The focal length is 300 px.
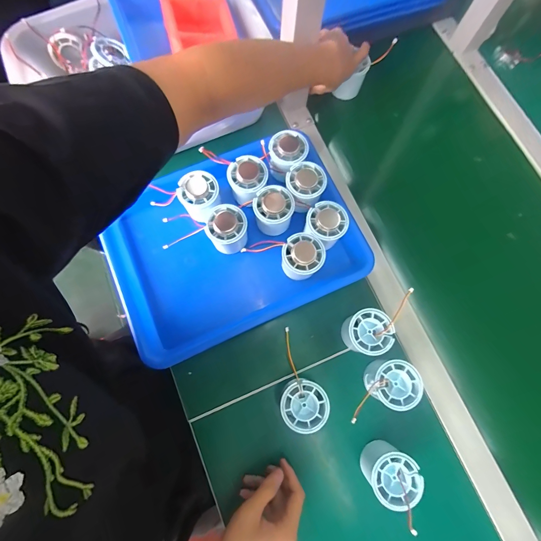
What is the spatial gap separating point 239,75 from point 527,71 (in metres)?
0.585

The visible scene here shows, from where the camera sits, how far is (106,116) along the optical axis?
0.580 feet

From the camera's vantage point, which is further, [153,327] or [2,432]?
[153,327]

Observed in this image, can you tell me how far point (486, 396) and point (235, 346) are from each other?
74.5cm

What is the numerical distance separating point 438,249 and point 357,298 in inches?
24.95

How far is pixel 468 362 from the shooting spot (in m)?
0.833

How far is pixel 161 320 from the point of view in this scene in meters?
0.415

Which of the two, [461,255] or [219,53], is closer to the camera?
[219,53]

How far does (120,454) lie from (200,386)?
113 mm

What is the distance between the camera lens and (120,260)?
431 millimetres

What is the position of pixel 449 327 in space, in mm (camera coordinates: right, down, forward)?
(535, 171, 885)

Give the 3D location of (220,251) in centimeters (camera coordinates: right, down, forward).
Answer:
(-7.4, -2.8, 43.4)

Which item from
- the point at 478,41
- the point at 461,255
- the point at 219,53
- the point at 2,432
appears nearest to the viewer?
the point at 2,432

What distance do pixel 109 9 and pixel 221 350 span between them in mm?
530

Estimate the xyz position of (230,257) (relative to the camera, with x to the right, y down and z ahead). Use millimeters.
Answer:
(-59, -20, 437)

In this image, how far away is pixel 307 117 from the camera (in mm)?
491

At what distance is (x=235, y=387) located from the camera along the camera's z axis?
0.396 metres

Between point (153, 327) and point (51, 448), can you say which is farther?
point (153, 327)

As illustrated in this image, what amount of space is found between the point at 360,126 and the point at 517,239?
0.493m

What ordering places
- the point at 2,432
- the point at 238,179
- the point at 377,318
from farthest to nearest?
the point at 238,179
the point at 377,318
the point at 2,432

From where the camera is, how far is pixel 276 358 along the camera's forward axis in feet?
1.330

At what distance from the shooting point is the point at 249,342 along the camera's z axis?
413mm

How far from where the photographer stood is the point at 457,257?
0.875m
